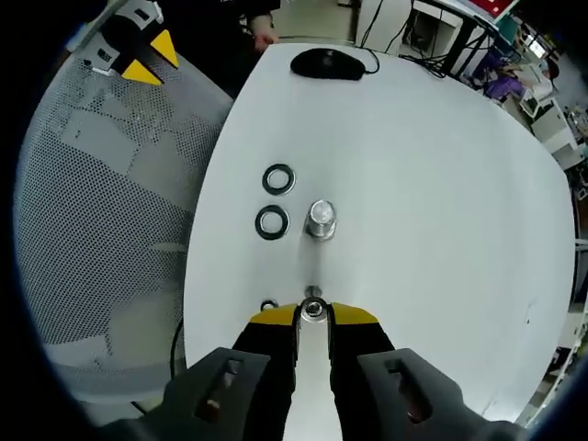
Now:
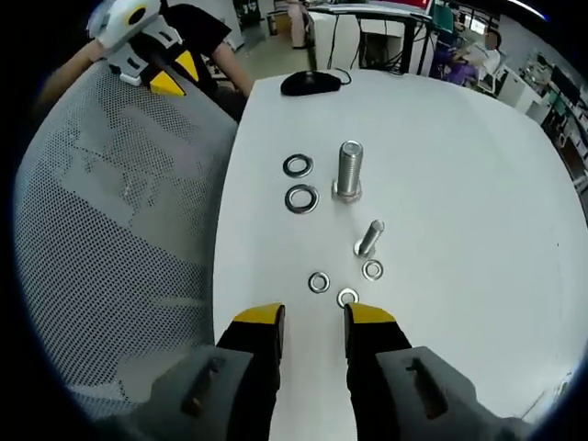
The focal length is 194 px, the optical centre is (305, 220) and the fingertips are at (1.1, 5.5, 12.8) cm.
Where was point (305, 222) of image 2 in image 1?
[270, 252]
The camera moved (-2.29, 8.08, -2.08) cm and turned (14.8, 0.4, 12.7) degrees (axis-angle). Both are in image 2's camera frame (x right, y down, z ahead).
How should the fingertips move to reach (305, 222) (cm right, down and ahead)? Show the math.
In image 1: (270, 252)
Lens distortion: small
Without the rotation = (270, 252) rotated by (-14.8, -0.4, -12.7) degrees = (280, 315)
Disparity in y = 315 - 222 = 93 px
Pixels from centre = 315 - 220 = 95 px
Depth = (focal length * move down - pixels from centre * move ahead) / disparity = (194 * 8.08 - 95 * (-2.08)) / 93 = (1567.52 - (-197.6)) / 93 = 1765.12 / 93 = 19.0 cm
Right of the camera = (x - centre x) * depth / focal length = (305 - 305) * 19.0 / 194 = 0.0 cm
Down from the camera = (y - centre y) * depth / focal length = (222 - 220) * 19.0 / 194 = 0.2 cm
Offset = (right, down, depth) - fingertips = (0.0, 0.2, 19.0) - (1.1, 5.5, 12.8) = (-1.1, -5.3, 6.2) cm
Between the fingers? no
